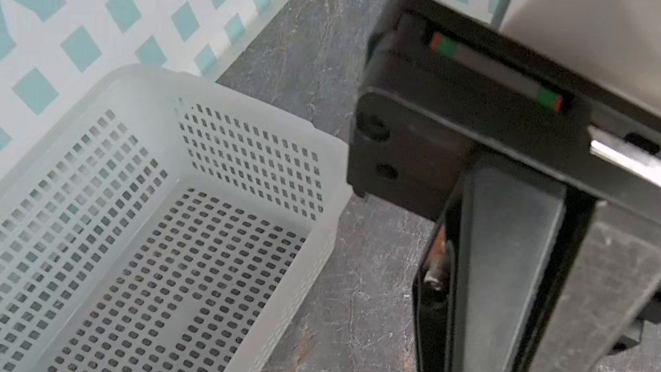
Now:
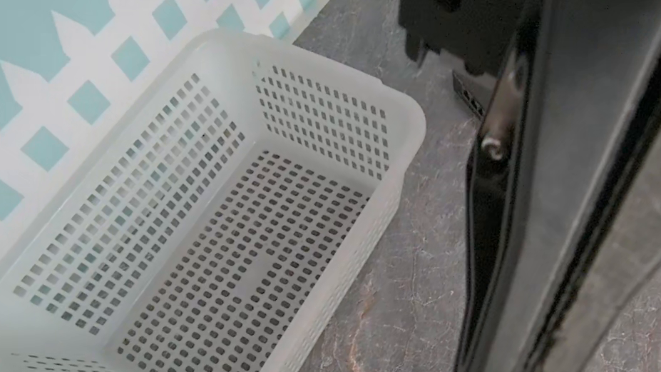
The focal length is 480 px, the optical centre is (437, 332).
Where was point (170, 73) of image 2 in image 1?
[81, 110]
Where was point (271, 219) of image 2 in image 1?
[197, 261]
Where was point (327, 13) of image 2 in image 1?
[256, 48]
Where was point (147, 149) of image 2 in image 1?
[55, 190]
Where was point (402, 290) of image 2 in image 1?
[339, 334]
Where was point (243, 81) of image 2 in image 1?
[164, 117]
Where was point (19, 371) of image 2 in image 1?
out of view
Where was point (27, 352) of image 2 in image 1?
out of view
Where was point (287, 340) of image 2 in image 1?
out of view
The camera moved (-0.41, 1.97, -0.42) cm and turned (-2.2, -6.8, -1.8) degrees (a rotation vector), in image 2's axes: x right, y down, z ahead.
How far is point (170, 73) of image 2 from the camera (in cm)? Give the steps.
In image 1: (81, 110)
Lens distortion: small, but non-square pixels can throw off triangulation
Estimated depth: about 45.4 cm
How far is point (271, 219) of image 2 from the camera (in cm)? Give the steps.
In image 1: (197, 261)
Lens distortion: small, but non-square pixels can throw off triangulation
Estimated depth: about 50.6 cm
